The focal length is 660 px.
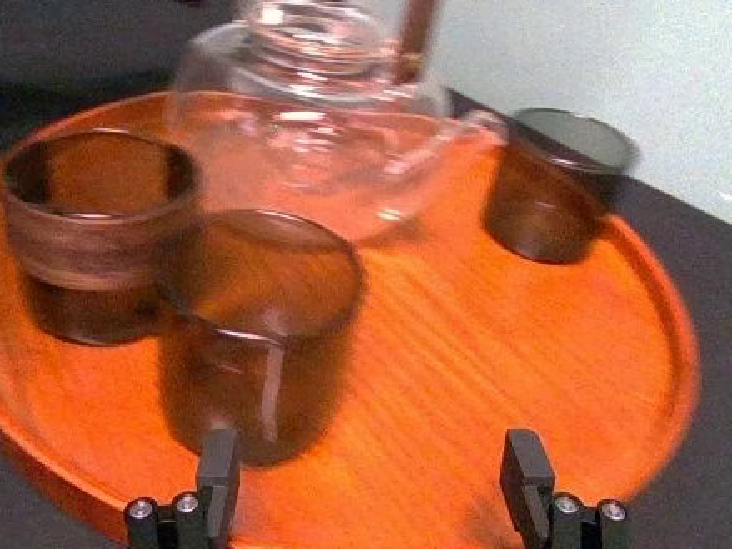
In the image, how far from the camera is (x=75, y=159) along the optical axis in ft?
0.857

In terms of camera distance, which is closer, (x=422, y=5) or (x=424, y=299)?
(x=422, y=5)

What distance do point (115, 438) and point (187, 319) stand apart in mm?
63

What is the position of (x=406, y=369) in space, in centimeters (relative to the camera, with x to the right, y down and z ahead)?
(1.6, 3.8, 26.6)

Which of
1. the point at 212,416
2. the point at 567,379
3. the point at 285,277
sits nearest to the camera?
the point at 212,416

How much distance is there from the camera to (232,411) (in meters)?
0.198

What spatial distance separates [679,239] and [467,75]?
234mm

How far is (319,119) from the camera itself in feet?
0.938

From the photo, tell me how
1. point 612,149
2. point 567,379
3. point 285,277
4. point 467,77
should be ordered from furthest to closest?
point 467,77 > point 612,149 > point 567,379 > point 285,277

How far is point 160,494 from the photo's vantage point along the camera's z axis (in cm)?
20.2

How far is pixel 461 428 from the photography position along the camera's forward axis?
24.6cm

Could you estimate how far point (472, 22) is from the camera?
53.1 centimetres

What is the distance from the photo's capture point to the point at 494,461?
9.31 inches

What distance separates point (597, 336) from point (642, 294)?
5.1cm

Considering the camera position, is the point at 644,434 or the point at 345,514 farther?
the point at 644,434

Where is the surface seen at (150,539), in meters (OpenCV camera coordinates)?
(-0.048, 0.059, 0.145)

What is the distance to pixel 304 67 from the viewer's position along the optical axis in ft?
0.942

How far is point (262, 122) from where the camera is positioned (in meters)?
0.289

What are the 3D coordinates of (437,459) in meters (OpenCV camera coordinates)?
(0.025, 0.065, 0.233)

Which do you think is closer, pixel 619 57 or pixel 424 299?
pixel 424 299

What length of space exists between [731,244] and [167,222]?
34.9 cm

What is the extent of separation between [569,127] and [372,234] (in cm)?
12.3

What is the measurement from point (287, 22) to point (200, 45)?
53mm
